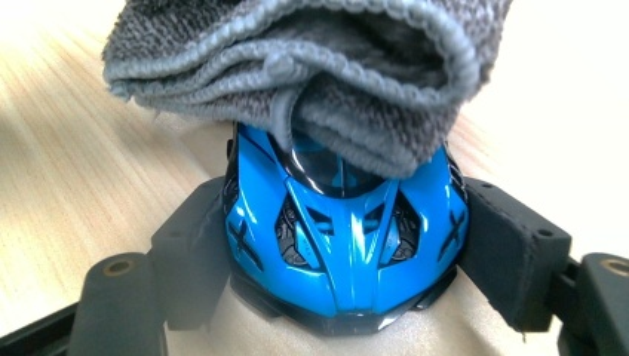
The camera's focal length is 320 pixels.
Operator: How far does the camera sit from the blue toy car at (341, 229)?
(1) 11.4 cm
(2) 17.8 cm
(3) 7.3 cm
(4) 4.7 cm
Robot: (3) 7.3 cm
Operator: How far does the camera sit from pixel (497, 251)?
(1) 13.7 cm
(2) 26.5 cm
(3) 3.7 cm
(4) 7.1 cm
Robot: (4) 7.1 cm
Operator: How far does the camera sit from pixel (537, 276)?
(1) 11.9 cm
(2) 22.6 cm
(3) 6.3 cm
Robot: (3) 6.3 cm
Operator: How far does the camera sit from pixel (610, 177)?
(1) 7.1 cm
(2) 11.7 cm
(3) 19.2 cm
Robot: (2) 11.7 cm
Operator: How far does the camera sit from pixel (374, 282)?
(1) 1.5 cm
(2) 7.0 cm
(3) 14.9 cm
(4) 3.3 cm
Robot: (2) 7.0 cm
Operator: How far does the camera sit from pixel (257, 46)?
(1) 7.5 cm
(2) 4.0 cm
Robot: (1) 7.5 cm
